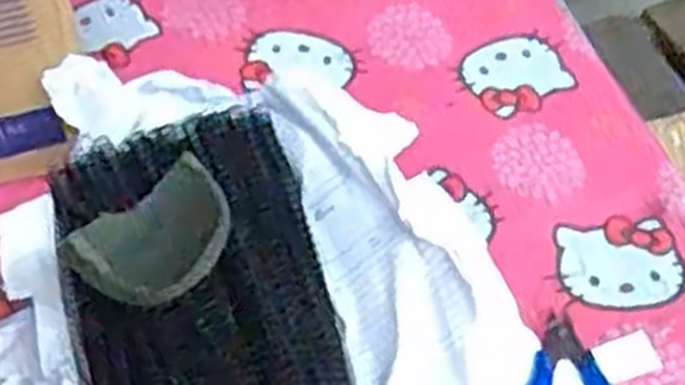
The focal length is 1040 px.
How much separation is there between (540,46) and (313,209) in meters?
0.264

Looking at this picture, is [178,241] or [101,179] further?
[101,179]

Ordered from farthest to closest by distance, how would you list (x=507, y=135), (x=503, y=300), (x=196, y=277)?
(x=507, y=135) > (x=503, y=300) > (x=196, y=277)

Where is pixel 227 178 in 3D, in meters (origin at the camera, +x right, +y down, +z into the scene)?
(-0.070, -0.008, 0.638)

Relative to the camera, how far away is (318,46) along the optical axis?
0.787 metres

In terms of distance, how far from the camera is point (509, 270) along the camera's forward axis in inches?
26.16

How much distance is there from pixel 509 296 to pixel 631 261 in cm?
8.7

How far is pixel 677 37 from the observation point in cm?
174.2

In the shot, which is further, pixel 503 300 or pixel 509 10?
pixel 509 10

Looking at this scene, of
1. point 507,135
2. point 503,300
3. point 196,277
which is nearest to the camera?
point 196,277

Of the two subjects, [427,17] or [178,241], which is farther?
[427,17]

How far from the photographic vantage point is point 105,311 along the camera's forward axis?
1.876 feet

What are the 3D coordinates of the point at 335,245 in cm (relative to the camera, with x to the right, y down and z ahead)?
(-0.4, 3.2, 61.7)

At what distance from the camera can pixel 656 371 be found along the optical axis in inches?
24.22

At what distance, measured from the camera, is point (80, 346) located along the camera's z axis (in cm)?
57.3

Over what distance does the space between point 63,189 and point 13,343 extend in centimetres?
10.2

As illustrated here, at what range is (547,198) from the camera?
0.702 meters

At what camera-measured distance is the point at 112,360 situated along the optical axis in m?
0.563

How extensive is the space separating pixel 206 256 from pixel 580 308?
238mm

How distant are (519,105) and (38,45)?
0.336 metres

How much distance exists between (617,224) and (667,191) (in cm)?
4.4

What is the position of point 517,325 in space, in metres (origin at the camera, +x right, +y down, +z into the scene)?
(0.107, 0.082, 0.634)

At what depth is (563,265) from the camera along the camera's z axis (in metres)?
0.666
